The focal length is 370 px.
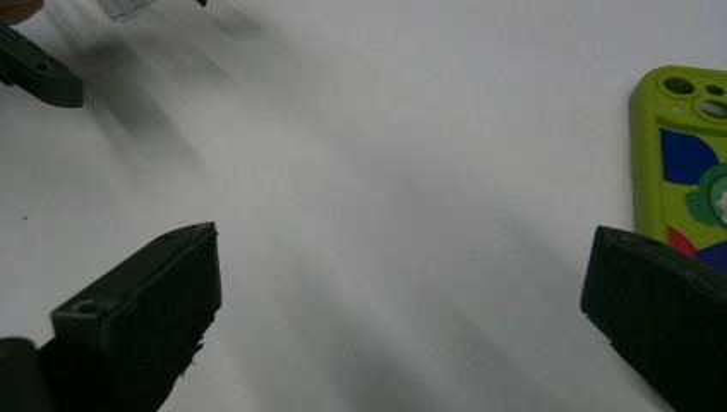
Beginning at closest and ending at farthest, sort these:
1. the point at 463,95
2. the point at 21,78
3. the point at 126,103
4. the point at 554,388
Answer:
the point at 554,388, the point at 21,78, the point at 463,95, the point at 126,103

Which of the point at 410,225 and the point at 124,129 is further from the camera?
the point at 124,129

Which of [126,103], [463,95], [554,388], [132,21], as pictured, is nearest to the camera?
[554,388]

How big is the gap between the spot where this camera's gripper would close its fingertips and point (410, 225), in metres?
0.046

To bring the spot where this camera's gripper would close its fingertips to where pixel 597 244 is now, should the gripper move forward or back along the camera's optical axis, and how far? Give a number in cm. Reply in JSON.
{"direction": "back", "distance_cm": 3.0}

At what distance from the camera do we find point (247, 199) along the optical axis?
175 millimetres

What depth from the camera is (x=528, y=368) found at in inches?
4.81

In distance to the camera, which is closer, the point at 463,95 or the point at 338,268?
the point at 338,268

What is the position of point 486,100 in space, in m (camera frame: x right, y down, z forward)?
(0.063, -0.054, 0.191)

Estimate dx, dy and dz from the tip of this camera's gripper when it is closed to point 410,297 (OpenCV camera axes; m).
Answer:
(0.009, 0.028, 0.028)

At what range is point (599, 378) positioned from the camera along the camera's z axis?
118mm

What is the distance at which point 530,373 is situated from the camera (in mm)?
121

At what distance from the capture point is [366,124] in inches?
7.57

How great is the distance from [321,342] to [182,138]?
13.8 cm

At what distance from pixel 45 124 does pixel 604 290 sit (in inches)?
11.55

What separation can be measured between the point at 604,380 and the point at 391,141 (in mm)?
126

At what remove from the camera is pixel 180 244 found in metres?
0.076

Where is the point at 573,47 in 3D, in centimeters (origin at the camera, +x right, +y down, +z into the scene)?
(11.8, -8.9, 20.7)

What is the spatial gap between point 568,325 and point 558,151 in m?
0.079

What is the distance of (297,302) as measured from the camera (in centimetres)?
14.4

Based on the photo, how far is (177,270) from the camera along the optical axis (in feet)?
0.231

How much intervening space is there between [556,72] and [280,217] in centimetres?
16.2

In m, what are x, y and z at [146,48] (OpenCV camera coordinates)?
(-0.151, -0.109, 0.258)

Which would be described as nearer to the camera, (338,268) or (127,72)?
(338,268)

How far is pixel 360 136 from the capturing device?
18.8cm

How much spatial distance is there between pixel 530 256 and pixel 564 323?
0.026 metres

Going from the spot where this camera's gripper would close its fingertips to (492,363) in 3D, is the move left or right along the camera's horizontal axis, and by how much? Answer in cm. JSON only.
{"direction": "right", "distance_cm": 3.5}
